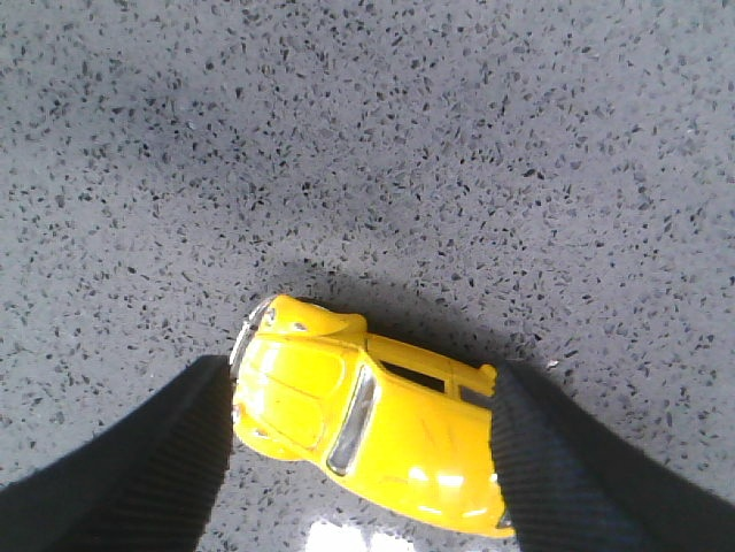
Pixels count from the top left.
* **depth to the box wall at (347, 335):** can't see any box wall
* **the beetle at (368, 420) depth value:** 15.5 centimeters
* **3D dist the spot at (504, 94) to the spot at (260, 300):** 10.8 centimeters
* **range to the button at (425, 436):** not in frame
* **the spot at (249, 430) camera range:** 16.6 centimeters
